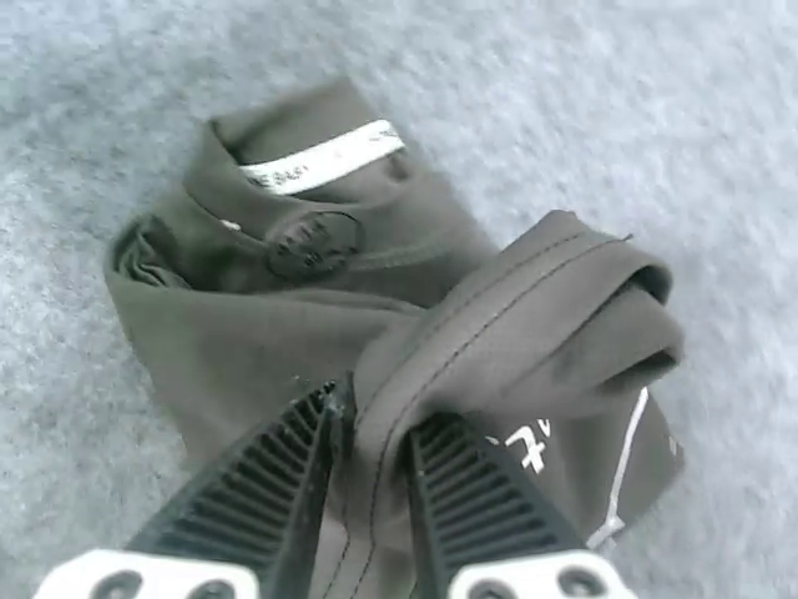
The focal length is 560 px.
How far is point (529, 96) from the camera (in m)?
0.205
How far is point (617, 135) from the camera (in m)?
0.209
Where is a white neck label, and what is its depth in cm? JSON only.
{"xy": [322, 161], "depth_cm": 17.0}
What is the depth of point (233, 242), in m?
0.169
